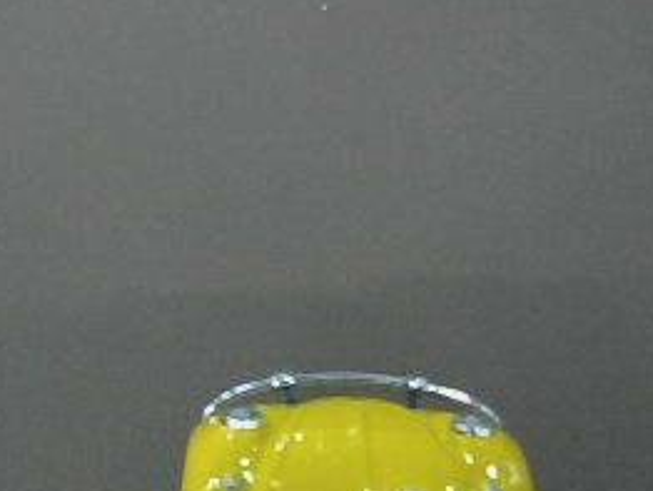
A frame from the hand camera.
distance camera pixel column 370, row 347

202 millimetres

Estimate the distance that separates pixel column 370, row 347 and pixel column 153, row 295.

38 millimetres

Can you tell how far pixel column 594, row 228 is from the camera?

214 millimetres

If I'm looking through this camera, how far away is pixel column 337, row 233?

209 millimetres

